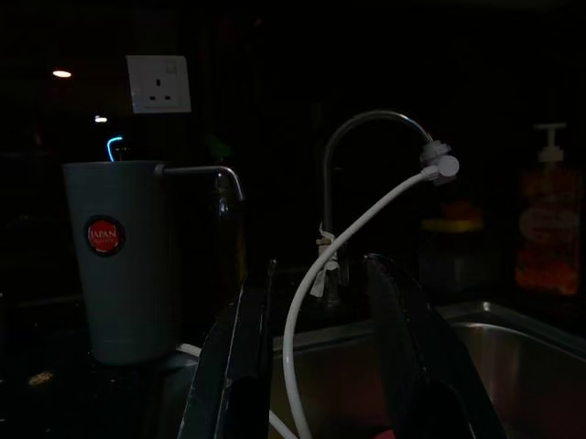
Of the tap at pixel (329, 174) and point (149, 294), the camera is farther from the tap at pixel (329, 174).
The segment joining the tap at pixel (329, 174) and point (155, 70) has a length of 292 mm.
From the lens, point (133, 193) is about 404 mm away.
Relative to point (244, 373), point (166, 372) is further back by 377 mm.
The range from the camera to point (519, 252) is 597 mm.
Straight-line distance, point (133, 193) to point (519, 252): 581 mm.
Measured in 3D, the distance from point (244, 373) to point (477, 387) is 41 mm.
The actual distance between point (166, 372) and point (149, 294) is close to 101 mm.
